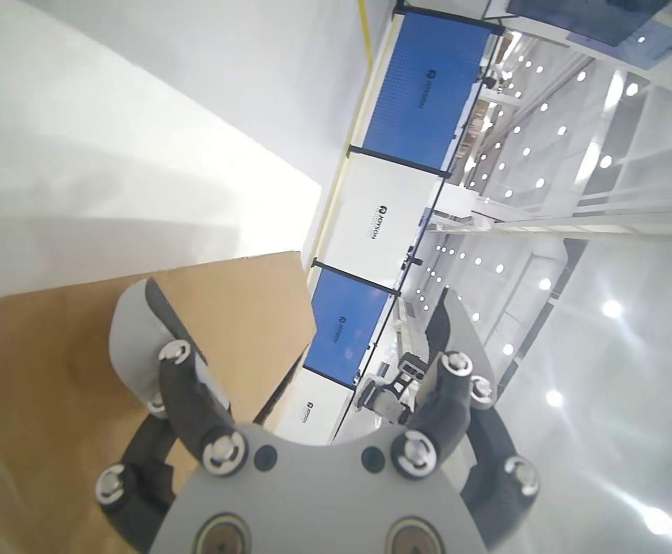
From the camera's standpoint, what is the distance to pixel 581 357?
344.9cm

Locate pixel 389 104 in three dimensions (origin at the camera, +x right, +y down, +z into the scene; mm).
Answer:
(733, -1887, 2612)

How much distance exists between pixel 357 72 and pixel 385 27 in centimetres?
76.1

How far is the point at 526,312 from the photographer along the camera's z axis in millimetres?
4698

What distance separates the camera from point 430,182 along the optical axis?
264.2cm

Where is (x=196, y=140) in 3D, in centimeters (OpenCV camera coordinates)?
(-11.8, -13.3, 23.2)

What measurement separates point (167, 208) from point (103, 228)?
61 millimetres

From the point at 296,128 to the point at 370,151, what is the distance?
1.38 metres

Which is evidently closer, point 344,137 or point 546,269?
point 344,137

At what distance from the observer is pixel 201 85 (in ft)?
2.88

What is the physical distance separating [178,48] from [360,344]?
124.25 inches

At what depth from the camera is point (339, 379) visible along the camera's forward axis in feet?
11.45

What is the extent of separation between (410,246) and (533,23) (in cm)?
275.5

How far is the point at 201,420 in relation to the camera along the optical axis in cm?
6.5

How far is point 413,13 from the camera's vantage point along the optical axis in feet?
7.88

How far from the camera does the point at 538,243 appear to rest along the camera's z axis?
4912 millimetres

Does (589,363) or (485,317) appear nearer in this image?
(589,363)

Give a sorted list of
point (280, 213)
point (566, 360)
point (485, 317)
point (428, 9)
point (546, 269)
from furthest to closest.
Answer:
point (485, 317)
point (546, 269)
point (566, 360)
point (428, 9)
point (280, 213)

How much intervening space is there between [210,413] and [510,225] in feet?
20.55

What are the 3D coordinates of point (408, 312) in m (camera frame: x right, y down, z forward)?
(2.631, 0.927, 7.533)

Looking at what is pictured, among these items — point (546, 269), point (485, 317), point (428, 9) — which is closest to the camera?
point (428, 9)

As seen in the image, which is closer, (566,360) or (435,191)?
(435,191)

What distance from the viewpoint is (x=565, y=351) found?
3.73 metres
